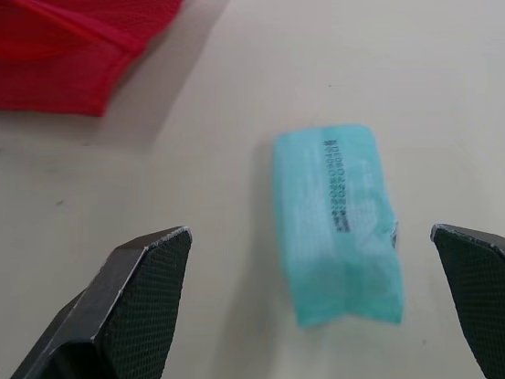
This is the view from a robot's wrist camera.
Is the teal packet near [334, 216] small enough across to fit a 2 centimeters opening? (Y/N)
N
